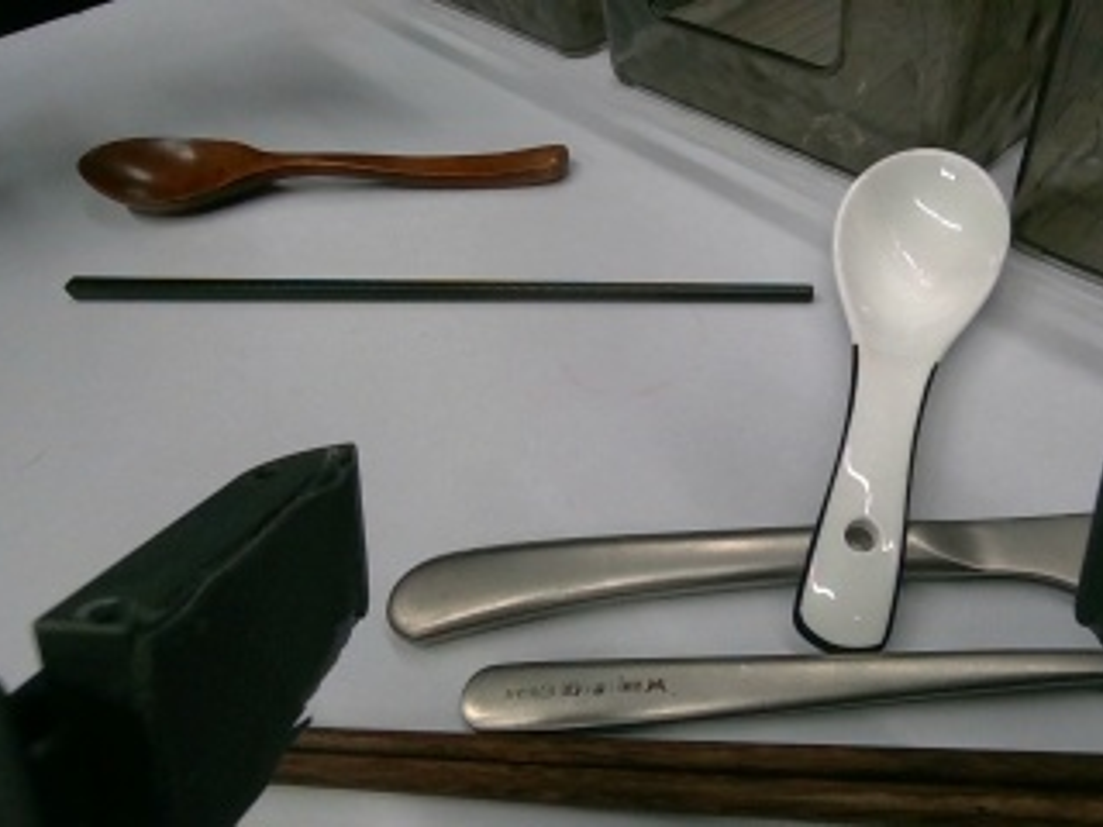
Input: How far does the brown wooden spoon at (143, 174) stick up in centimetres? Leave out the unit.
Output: 1.9
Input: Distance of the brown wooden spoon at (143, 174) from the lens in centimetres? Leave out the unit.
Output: 26.6
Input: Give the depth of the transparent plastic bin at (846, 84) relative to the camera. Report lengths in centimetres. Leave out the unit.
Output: 20.9
